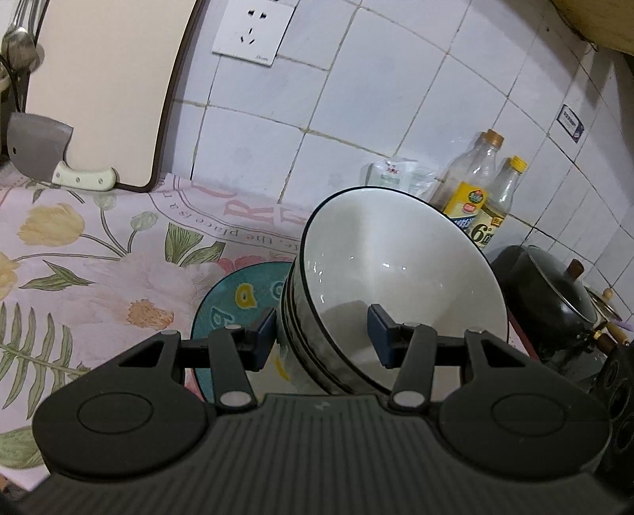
Query: What's the range from the camera to the teal egg-print plate at x=242, y=293 (millimeters)? Roughly is fine.
Result: 258
Query: Is the surface at x=165, y=159 or is the surface at x=465, y=284 the farther one from the camera?
Result: surface at x=165, y=159
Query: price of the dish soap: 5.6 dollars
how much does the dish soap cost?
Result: the dish soap costs 5.6 dollars.
Query: Tell me the distance from the camera to the surface at x=525, y=249. In millimeters, please. Roughly is fine.
Result: 557
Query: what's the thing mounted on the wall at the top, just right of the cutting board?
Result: a power outlet
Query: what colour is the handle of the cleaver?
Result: the cleaver's handle is a pale cream colour.
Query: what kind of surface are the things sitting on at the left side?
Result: they're on a counter covered with a pink floral cloth.
